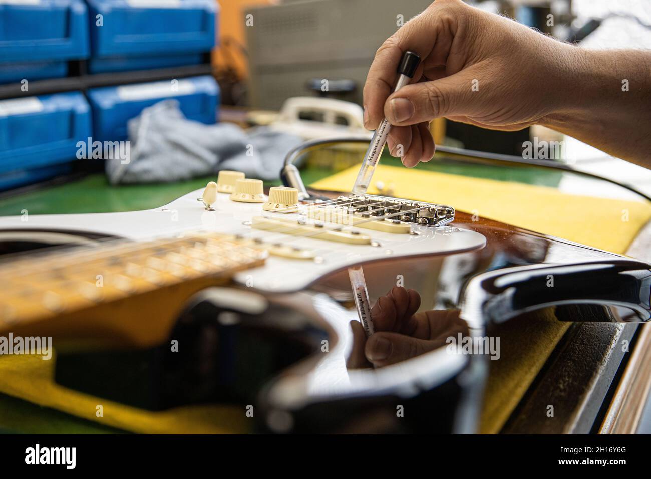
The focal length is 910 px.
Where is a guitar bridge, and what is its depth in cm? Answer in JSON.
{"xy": [392, 209], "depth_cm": 58.2}
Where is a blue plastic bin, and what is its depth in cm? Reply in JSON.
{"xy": [149, 95], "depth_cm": 113.1}
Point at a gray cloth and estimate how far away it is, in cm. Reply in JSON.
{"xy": [195, 149], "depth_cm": 104.2}
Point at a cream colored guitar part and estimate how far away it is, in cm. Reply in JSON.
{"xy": [310, 231], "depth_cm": 51.6}
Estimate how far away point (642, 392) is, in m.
0.48
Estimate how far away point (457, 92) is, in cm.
57.3
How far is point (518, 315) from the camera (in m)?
0.47
